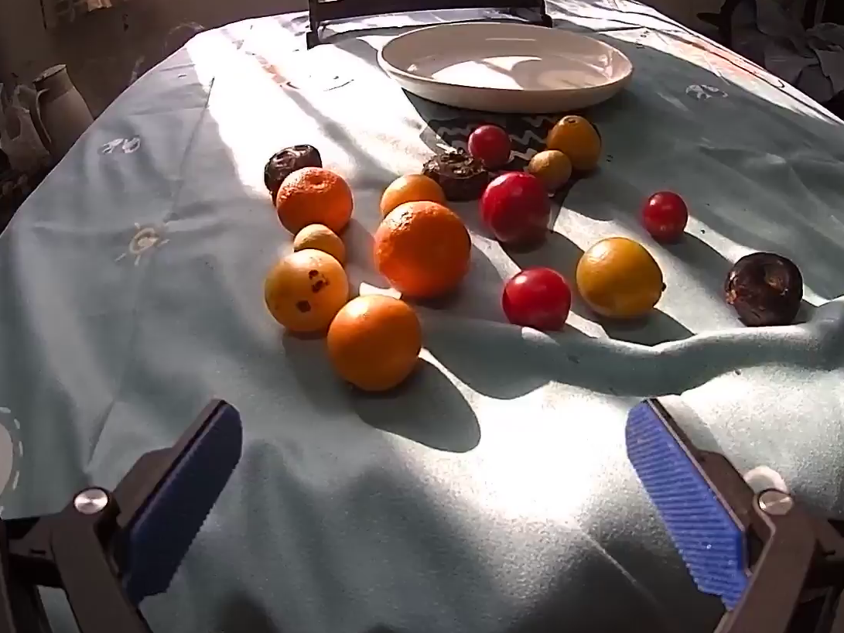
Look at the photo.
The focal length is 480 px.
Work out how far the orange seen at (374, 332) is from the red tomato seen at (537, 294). I'd say 7.3 centimetres.
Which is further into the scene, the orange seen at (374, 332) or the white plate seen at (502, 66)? The white plate is deeper.
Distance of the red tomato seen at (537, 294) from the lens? I'd estimate 20.3 centimetres.
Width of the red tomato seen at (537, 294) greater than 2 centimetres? Yes.
